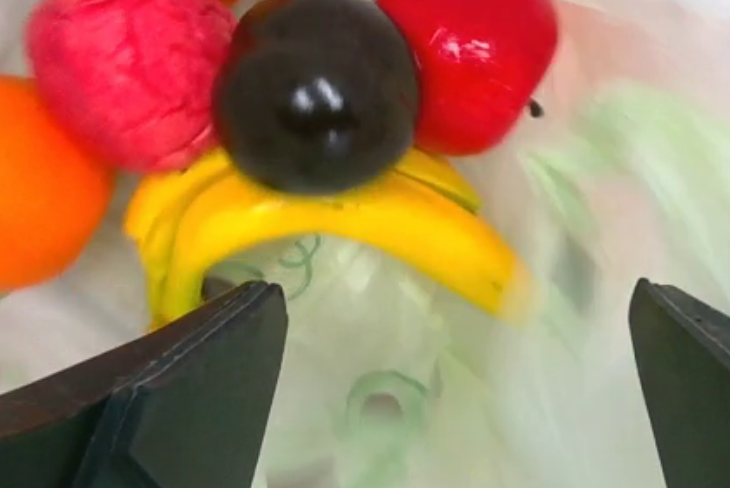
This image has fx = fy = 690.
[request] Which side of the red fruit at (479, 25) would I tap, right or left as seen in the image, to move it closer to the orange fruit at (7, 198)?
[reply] right
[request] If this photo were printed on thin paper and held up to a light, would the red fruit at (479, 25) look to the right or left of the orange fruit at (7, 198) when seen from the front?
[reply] right
